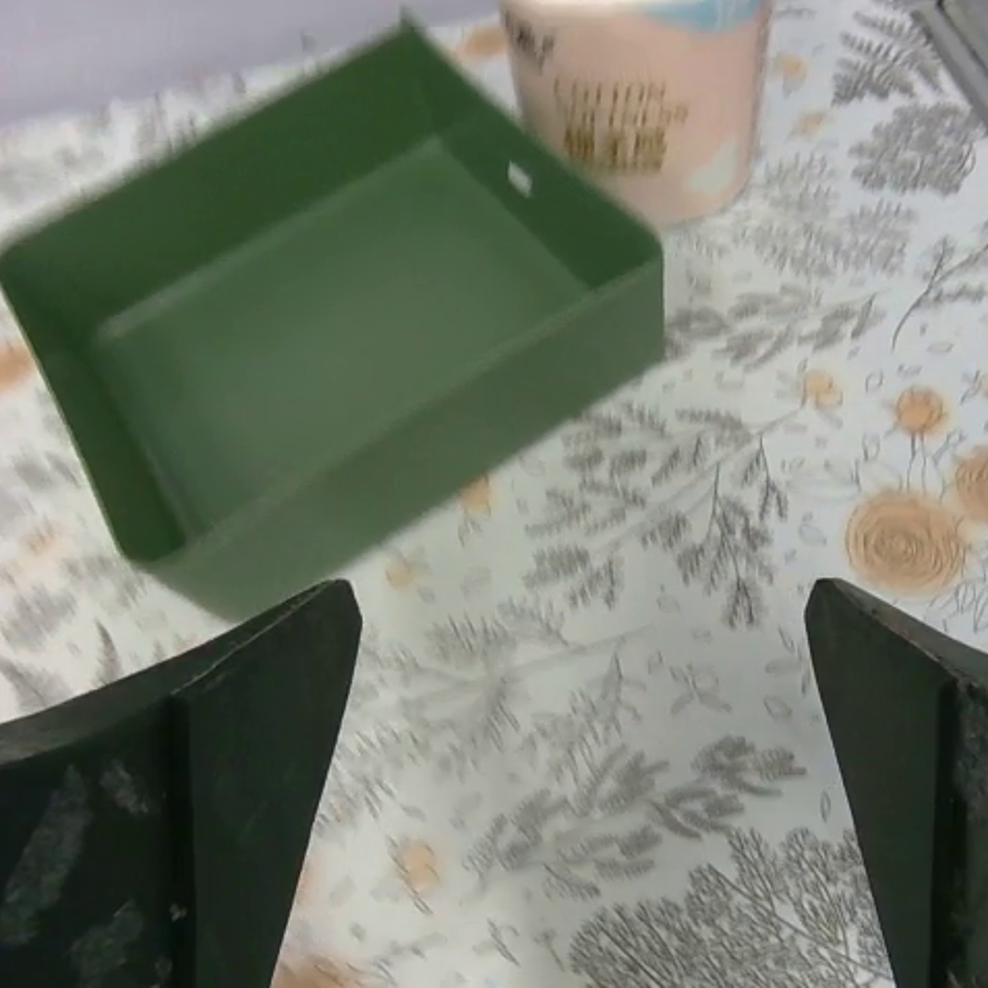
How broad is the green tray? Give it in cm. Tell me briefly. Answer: Probably around 19.7 cm.
